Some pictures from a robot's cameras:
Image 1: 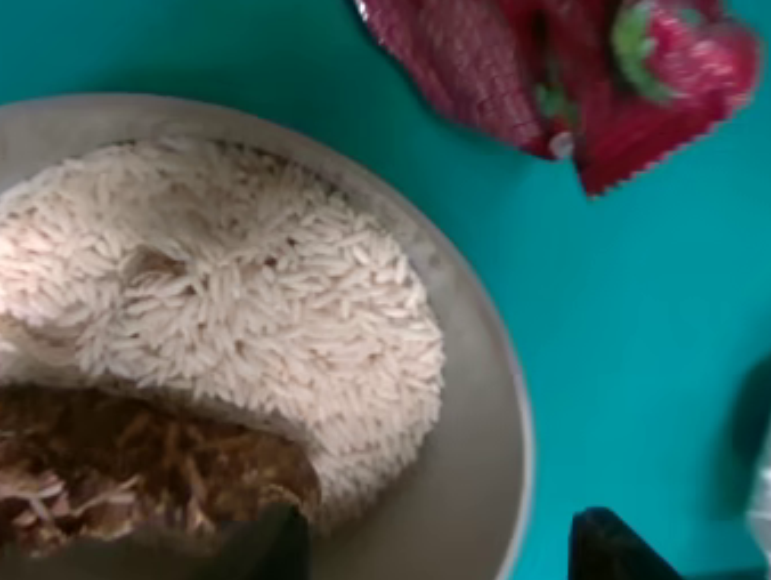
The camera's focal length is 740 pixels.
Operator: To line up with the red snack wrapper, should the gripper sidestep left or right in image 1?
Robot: right
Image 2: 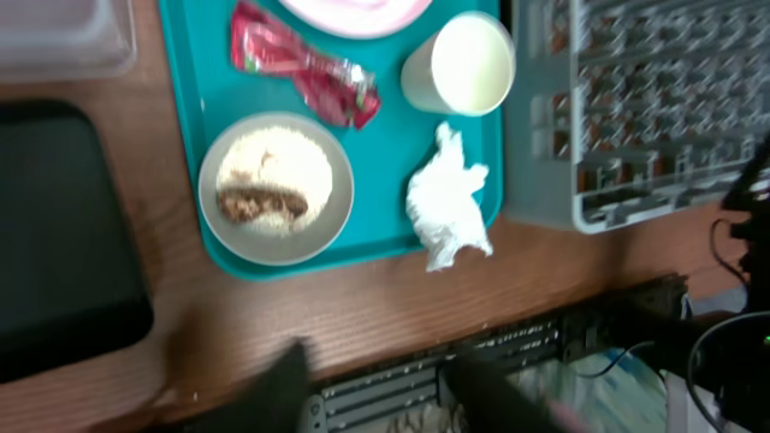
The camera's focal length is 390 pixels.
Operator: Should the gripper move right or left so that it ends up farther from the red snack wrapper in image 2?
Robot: right
